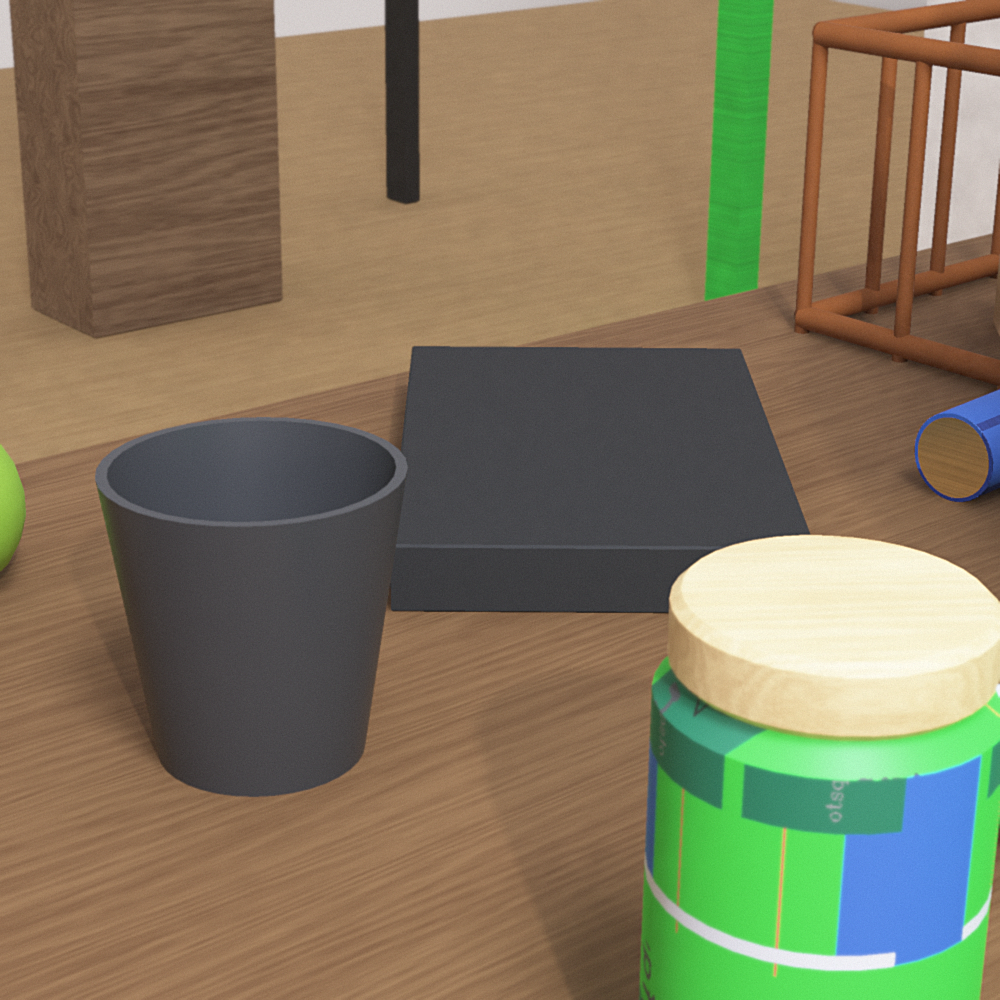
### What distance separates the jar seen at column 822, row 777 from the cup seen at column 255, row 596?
roughly 20.3 cm

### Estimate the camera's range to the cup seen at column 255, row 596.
roughly 52.5 cm

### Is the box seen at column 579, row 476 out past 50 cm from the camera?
yes

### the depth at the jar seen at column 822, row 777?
roughly 36.0 cm

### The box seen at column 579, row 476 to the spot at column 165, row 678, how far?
roughly 21.0 cm

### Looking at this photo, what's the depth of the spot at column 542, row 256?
roughly 357.6 cm

